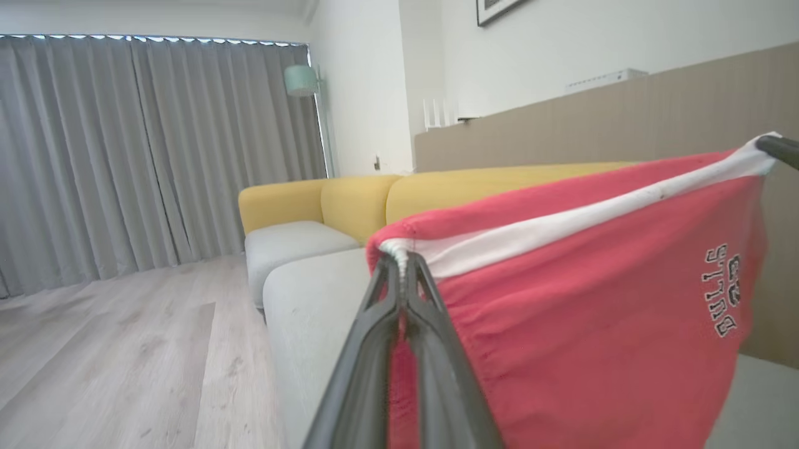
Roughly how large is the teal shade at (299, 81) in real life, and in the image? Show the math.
Real size: about 28.0 cm
Endpoints: (284, 81), (317, 81)
Apparent size = 317 - 284 = 33 px
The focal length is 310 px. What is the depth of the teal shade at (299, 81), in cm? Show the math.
Depth = focal length * real size / apparent size = 310 * 28.0 / 33 = 263.0 cm
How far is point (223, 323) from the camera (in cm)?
156.4
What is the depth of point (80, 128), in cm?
237.9
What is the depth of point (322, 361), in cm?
60.5
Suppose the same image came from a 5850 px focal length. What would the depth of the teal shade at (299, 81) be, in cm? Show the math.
Depth = focal length * real size / apparent size = 5850 * 28.0 / 33 = 4963.6 cm
